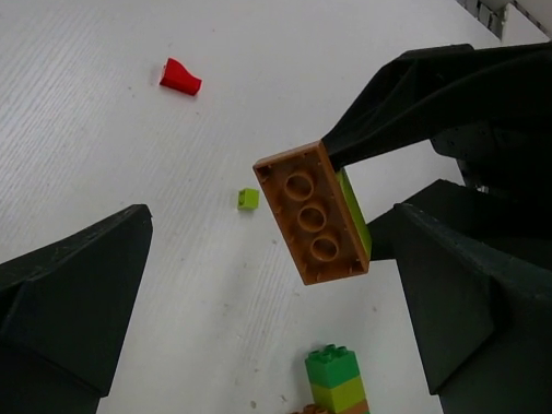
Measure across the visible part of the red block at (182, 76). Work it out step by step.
Physical size ≈ 3.2 cm
Endpoints: (162, 70), (200, 83)
Size in pixels = √((200 − 162)² + (83 − 70)²) = 40 px
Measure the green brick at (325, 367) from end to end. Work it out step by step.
Physical size ≈ 4.3 cm
Endpoints: (308, 375), (356, 356)
Size in pixels = √((356 − 308)² + (375 − 356)²) = 52 px
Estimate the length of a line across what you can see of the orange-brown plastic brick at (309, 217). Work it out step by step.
Physical size ≈ 3.3 cm
Endpoints: (280, 229), (346, 203)
Size in pixels = √((346 − 280)² + (229 − 203)²) = 71 px
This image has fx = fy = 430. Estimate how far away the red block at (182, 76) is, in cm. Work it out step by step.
Depth = focal length × physical size ÷ size in pixels = 430 × 3.2 ÷ 40 = 34.4 cm
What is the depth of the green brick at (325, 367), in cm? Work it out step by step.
Depth = focal length × physical size ÷ size in pixels = 430 × 4.3 ÷ 52 = 35.6 cm
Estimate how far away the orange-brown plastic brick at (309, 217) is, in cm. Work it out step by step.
Depth = focal length × physical size ÷ size in pixels = 430 × 3.3 ÷ 71 = 20.0 cm
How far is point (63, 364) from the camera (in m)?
0.093
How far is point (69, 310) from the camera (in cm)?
9.5
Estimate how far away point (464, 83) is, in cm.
15.6
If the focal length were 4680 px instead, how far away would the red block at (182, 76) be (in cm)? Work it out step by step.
Depth = focal length × physical size ÷ size in pixels = 4680 × 3.2 ÷ 40 = 374.4 cm
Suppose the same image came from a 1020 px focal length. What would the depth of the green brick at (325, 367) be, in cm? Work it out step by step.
Depth = focal length × physical size ÷ size in pixels = 1020 × 4.3 ÷ 52 = 84.3 cm
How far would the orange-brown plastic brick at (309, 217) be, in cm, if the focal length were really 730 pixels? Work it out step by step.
Depth = focal length × physical size ÷ size in pixels = 730 × 3.3 ÷ 71 = 33.9 cm
